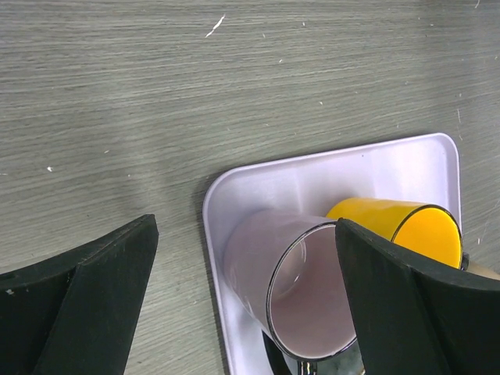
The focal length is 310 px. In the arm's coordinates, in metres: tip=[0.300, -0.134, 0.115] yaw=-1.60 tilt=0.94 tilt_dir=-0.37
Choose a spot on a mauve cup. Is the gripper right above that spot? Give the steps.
Mauve cup: pixel (301, 327)
Where the gripper would land: (193, 207)
Gap right in the image ≈ 0.064 m
Gap up in the image ≈ -0.083 m
Image right, in the arm's axes = (cos(yaw), sin(yaw)) = (cos(-1.60), sin(-1.60)) = (-0.029, -1.000)
Image up, in the arm's axes = (-sin(yaw), cos(yaw)) = (1.000, -0.029)
Move = gap right · image right + gap up · image up = 0.064 · (-0.029, -1.000) + (-0.083) · (1.000, -0.029) = (-0.085, -0.062) m
New position = tip + move = (0.300, -0.134) + (-0.085, -0.062) = (0.215, -0.196) m
Length of the move = √((-0.085)² + (-0.062)²) = 0.105 m
Lined up (within 0.02 m)? 0.105 ≥ 0.02, so no
